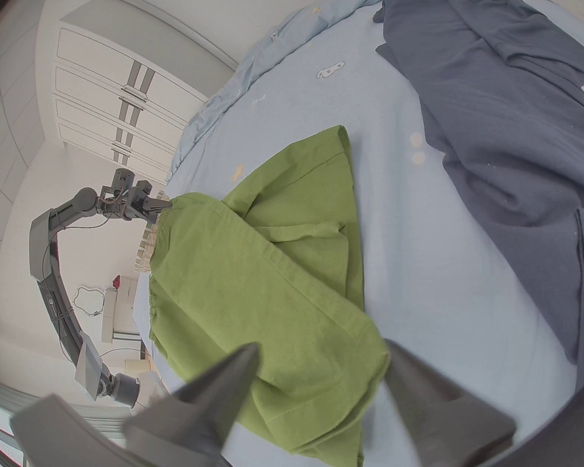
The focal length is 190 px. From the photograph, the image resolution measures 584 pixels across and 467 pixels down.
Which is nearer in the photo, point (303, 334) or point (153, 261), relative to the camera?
point (303, 334)

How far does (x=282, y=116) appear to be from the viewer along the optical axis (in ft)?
0.947

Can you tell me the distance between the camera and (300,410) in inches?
3.39

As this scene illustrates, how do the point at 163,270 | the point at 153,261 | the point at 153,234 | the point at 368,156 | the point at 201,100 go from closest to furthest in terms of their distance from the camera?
1. the point at 368,156
2. the point at 163,270
3. the point at 153,261
4. the point at 153,234
5. the point at 201,100

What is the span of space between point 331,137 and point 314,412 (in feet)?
0.657

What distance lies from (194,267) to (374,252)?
22.7cm

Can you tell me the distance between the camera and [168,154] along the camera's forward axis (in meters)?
1.721

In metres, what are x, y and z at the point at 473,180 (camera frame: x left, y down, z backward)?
(-0.103, -0.033, -0.079)

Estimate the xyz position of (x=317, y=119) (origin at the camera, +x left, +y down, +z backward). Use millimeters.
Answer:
(-29, -141, -217)

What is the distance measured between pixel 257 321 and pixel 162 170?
248.4 centimetres

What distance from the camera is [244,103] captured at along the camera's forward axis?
0.515 meters

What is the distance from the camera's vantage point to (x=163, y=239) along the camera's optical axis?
32.6cm

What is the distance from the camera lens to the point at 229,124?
0.521 m

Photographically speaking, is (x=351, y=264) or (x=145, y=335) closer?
(x=351, y=264)

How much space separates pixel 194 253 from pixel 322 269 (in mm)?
194

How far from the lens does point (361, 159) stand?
0.150m

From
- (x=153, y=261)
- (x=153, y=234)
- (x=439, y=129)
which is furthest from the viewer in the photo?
(x=153, y=234)

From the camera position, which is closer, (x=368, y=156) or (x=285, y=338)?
(x=285, y=338)

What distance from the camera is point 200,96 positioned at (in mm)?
1147

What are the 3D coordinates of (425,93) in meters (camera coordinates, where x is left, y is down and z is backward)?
(-0.105, -0.117, -0.113)

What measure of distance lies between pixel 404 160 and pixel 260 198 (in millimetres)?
150

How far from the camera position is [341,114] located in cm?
18.9

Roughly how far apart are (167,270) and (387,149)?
1.089 ft
